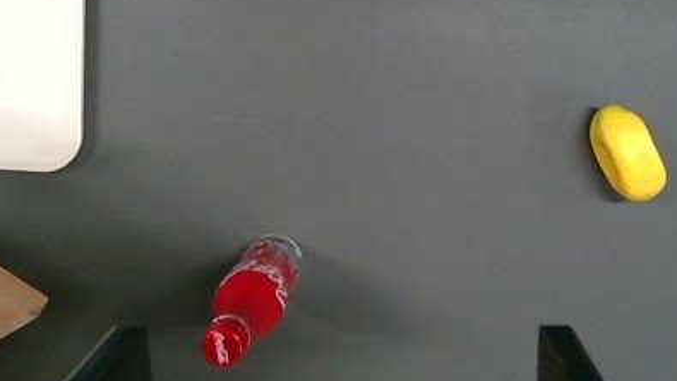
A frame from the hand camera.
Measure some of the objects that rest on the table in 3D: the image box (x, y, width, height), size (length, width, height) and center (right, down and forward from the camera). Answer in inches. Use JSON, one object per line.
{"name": "red coca-cola bottle", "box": [202, 235, 100, 132], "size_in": [1.8, 1.6, 7.5], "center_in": [-2.4, 2.8, 20.7]}
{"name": "yellow lemon", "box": [590, 105, 77, 96], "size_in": [3.2, 1.7, 2.1], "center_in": [9.6, -1.3, 21.8]}

